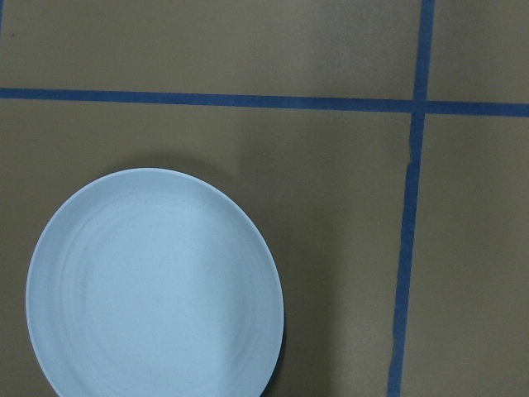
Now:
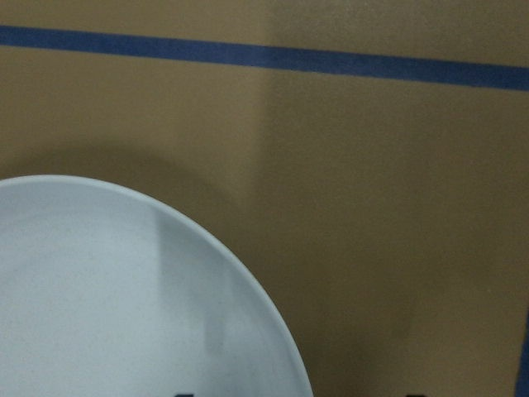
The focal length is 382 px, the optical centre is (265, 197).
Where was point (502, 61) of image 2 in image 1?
[379, 96]
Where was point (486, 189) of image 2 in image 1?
[375, 166]
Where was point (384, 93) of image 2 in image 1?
[316, 117]
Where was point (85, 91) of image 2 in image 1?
[153, 124]
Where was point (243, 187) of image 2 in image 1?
[242, 173]
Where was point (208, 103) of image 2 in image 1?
[221, 128]
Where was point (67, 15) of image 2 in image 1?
[142, 83]
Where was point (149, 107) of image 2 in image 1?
[188, 132]
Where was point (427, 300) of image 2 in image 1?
[347, 231]
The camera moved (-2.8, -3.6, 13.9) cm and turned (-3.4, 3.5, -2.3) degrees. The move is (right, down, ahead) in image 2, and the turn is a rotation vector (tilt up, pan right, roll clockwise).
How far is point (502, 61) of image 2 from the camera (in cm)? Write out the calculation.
In image 1: (379, 96)
Lens distortion: small
Without the rotation = (379, 96) rotated by (3.4, -3.5, 2.3) degrees = (360, 77)
Shift in x = 360 - 502 = -142 px
Pixels from centre = 360 - 265 = 95 px
Depth = (focal length * move right - pixels from centre * move ahead) / shift = (382 * (-2.8) - 95 * 13.9) / (-142) = (-1069.6 - 1320.5) / (-142) = -2390.1 / (-142) = 16.8 cm
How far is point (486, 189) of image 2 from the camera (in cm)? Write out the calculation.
In image 1: (375, 166)
Lens distortion: small
Without the rotation = (375, 166) rotated by (3.4, -3.5, 2.3) degrees = (352, 148)
Shift in x = 352 - 486 = -134 px
Pixels from centre = 352 - 265 = 87 px
Depth = (focal length * move right - pixels from centre * move ahead) / shift = (382 * (-2.8) - 87 * 13.9) / (-134) = (-1069.6 - 1209.3) / (-134) = -2278.9 / (-134) = 17.0 cm
